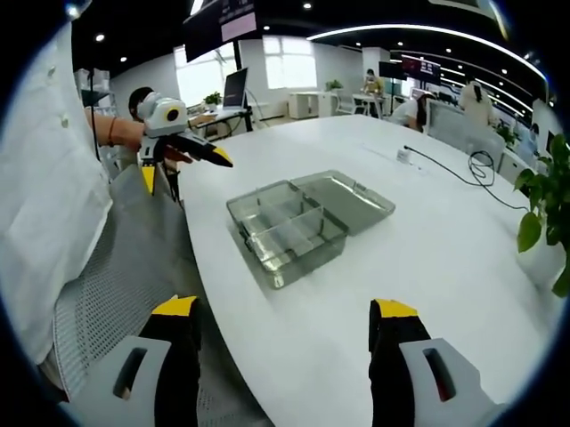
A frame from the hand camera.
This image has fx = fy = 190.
estimated depth of the surface at (356, 291) - 208 mm
the surface at (323, 88) z distance from camera - 4628 mm
Euclidean the surface at (350, 89)–the surface at (356, 291) - 6630 mm
the surface at (300, 73) distance from lens - 4178 mm
camera-nearest of the surface at (363, 204) and the surface at (415, 148) - The surface at (363, 204)
the surface at (323, 88) to the surface at (306, 265) dist - 6016 mm
est. distance the surface at (415, 148) to the surface at (300, 73) - 5215 mm
